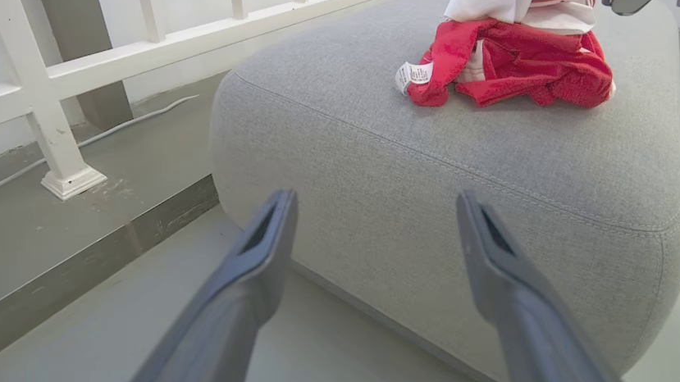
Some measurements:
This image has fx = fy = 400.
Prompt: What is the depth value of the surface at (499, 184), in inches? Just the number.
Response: 13.1

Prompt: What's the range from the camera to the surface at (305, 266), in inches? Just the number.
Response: 19.8

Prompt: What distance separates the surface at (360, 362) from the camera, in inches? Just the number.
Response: 20.8

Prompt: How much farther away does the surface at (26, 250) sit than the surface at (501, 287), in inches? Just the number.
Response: 18.6

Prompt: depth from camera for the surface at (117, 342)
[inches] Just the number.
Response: 21.0

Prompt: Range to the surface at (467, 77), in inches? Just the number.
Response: 14.9

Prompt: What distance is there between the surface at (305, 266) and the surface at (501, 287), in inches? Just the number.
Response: 17.3

